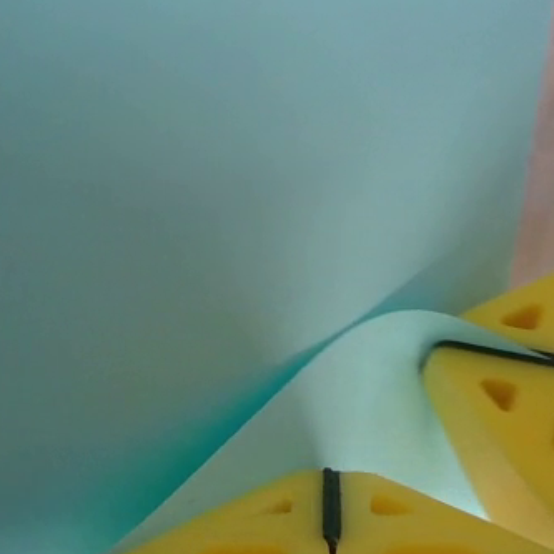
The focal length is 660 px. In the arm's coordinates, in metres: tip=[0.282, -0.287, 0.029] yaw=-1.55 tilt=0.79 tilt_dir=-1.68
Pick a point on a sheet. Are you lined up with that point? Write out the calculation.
Sheet: at (172, 143)
Where the gripper would land if it went straight down: (292, 474)
Offset right in the picture ≈ -0.012 m
Offset up in the picture ≈ 0.055 m
Picture right, in the arm's axes = (cos(yaw), sin(yaw)) = (cos(-1.55), sin(-1.55)) = (0.021, -1.000)
Picture up, in the arm's axes = (-sin(yaw), cos(yaw)) = (1.000, 0.021)
Move = offset right * picture right + offset up * picture up = -0.012 * (0.021, -1.000) + 0.055 * (1.000, 0.021) = (0.055, 0.013) m
Target = tip + move = (0.282, -0.287) + (0.055, 0.013) = (0.337, -0.274) m
Distance to move = sqrt(0.055^2 + 0.013^2) = 0.057 m
Lined up (within 0.02 m)? 0.057 >= 0.02, so no
